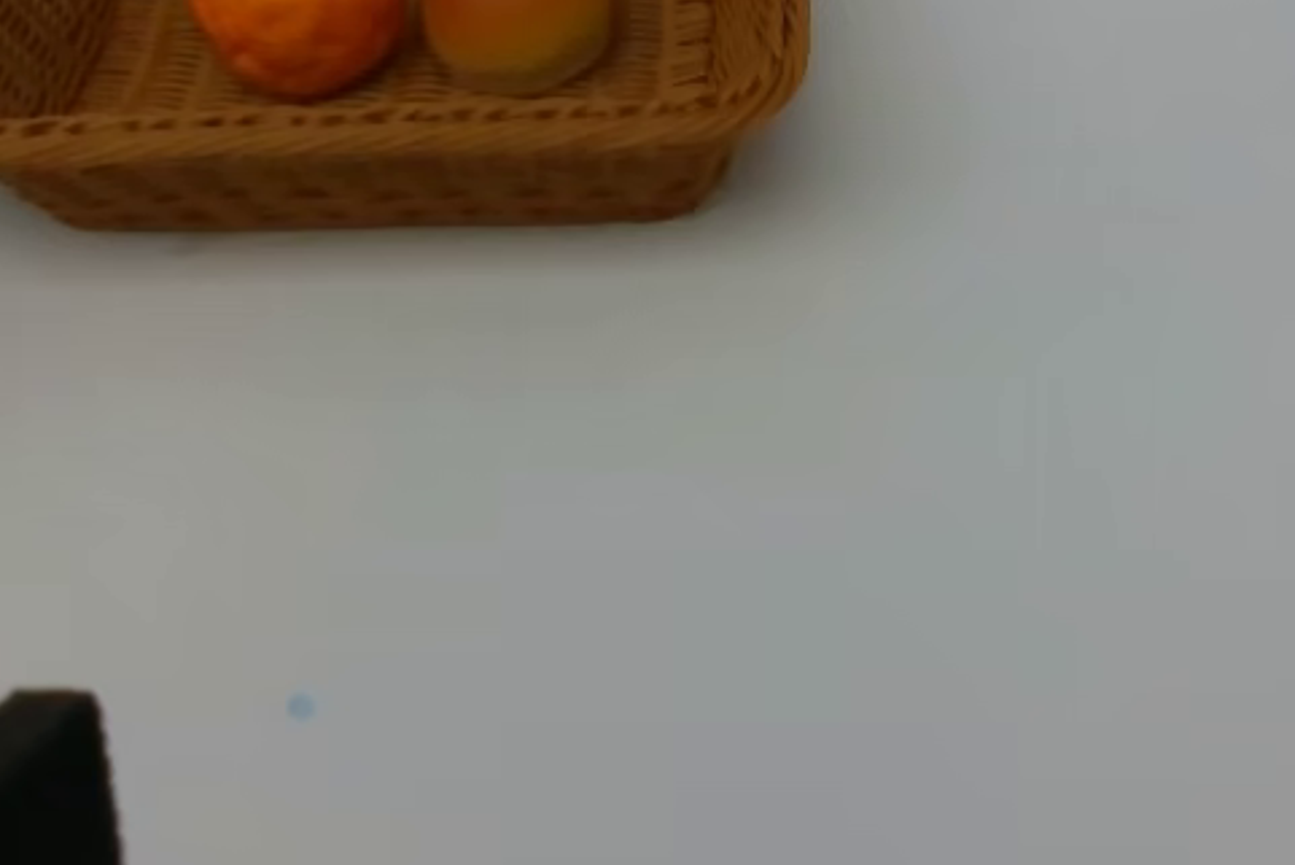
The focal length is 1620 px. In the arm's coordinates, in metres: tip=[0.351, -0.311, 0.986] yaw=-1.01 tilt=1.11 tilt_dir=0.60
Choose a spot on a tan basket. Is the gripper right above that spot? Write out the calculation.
Tan basket: at (354, 173)
Going straight down, the gripper lands: below the image
Offset right in the image ≈ -0.127 m
Offset up in the image ≈ 0.336 m
Image right, in the arm's axes = (cos(yaw), sin(yaw)) = (cos(-1.01), sin(-1.01)) = (0.532, -0.847)
Image up, in the arm's axes = (-sin(yaw), cos(yaw)) = (0.847, 0.532)
Move = offset right * image right + offset up * image up = -0.127 * (0.532, -0.847) + 0.336 * (0.847, 0.532) = (0.217, 0.286) m
Goal = tip + move = (0.351, -0.311) + (0.217, 0.286) = (0.568, -0.025) m
Distance to move = sqrt(0.217^2 + 0.286^2) = 0.359 m
Lined up (within 0.02 m)? 0.359 >= 0.02, so no
